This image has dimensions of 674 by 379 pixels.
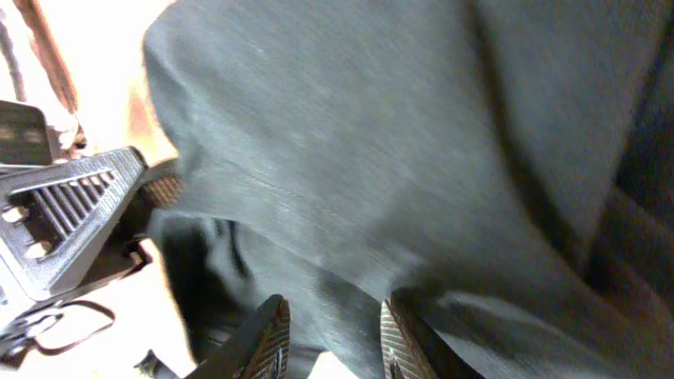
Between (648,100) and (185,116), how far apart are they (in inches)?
6.41

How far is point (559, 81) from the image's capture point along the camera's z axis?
0.093m

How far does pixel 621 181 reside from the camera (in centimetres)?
9.5

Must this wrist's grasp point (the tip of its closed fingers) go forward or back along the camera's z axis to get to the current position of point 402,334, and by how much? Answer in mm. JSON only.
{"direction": "back", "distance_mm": 22}

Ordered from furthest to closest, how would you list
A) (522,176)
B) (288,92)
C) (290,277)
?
1. (290,277)
2. (288,92)
3. (522,176)

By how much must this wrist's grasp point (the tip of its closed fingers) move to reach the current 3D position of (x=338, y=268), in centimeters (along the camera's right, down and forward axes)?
(0.2, -0.4, 3.6)

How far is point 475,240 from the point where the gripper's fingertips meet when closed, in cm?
4.9

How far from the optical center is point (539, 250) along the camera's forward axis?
0.329 ft

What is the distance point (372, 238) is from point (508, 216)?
0.144 ft

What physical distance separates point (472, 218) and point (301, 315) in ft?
0.290

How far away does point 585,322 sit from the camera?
0.097 meters

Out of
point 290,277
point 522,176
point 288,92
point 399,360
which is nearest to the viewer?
point 399,360

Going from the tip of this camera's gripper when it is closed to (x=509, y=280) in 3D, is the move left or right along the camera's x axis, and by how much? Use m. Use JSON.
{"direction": "right", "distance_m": 0.053}

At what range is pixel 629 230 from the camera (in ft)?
0.308

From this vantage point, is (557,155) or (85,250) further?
(85,250)

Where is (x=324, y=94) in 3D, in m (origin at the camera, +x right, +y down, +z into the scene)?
(-0.003, -0.032, 0.118)

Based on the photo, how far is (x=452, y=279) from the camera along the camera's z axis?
109mm

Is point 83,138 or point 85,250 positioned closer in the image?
point 85,250

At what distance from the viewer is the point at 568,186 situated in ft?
0.322

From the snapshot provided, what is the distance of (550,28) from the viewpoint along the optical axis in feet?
0.296

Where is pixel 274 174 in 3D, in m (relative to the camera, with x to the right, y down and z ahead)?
(-0.024, -0.005, 0.136)

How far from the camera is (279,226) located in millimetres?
139

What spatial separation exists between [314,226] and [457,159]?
5.8 cm

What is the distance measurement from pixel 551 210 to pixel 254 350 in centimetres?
9.1

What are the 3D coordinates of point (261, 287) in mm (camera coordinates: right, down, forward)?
(-36, 50, 170)

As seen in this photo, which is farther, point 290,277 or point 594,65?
point 290,277
